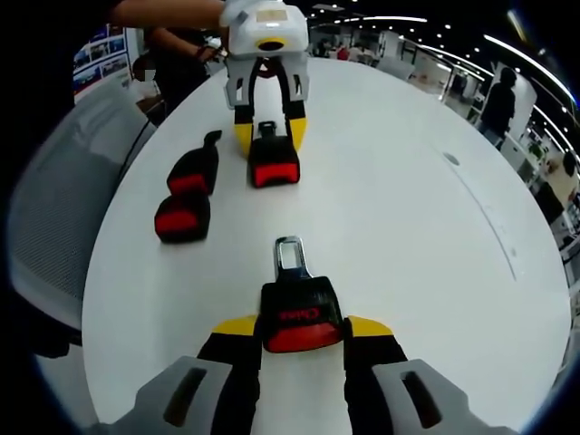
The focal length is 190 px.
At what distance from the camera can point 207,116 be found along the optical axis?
33.5 centimetres

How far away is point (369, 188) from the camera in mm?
211

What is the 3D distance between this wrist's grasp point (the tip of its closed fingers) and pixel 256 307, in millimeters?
37

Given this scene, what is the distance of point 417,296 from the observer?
0.458ft

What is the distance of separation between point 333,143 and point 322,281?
0.215 metres

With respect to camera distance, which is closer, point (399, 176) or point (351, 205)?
point (351, 205)

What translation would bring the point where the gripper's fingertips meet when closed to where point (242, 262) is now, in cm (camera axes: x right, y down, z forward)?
(-5.0, -3.0, 3.2)

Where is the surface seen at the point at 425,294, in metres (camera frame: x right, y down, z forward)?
(0.118, 0.064, 0.140)

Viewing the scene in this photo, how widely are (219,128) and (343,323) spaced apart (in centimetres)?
34.7

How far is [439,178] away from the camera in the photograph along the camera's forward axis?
23.8 centimetres

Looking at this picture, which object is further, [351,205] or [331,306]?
[351,205]

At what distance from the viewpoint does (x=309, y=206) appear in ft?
0.633

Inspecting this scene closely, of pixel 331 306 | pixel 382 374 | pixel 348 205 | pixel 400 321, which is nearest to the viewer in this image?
pixel 382 374

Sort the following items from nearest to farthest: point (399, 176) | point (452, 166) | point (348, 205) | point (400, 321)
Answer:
point (400, 321)
point (348, 205)
point (399, 176)
point (452, 166)

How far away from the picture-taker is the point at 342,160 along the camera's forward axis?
239 mm

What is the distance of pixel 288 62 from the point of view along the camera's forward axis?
163mm

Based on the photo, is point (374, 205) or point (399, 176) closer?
point (374, 205)

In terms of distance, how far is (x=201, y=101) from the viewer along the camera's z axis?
1.366ft

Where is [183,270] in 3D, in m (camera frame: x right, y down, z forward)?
(-0.102, 0.041, 0.149)

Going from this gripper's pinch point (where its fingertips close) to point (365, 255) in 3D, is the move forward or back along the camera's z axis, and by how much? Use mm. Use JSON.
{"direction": "forward", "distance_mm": 38}

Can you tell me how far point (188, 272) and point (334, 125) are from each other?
0.311 meters

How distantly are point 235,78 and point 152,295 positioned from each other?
0.793ft

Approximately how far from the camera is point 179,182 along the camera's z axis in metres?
0.171

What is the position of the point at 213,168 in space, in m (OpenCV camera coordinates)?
(-0.095, -0.065, 0.197)

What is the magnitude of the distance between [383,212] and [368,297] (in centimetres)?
9.5

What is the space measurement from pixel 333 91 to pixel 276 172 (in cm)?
43.5

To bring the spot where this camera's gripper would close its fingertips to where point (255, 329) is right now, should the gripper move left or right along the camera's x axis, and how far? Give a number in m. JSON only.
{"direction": "left", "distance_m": 0.025}
